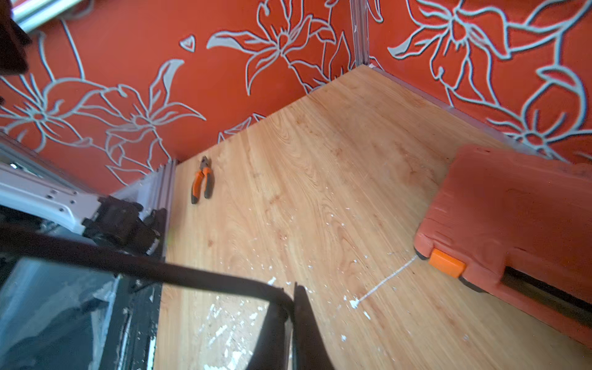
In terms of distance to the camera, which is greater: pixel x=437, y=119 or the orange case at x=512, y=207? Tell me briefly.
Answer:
Looks like pixel x=437, y=119.
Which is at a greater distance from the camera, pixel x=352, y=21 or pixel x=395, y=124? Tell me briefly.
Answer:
Looks like pixel x=352, y=21.
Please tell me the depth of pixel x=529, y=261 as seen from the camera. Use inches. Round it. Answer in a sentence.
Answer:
That's 9 inches.
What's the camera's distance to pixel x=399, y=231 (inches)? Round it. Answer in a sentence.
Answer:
It's 14 inches away.
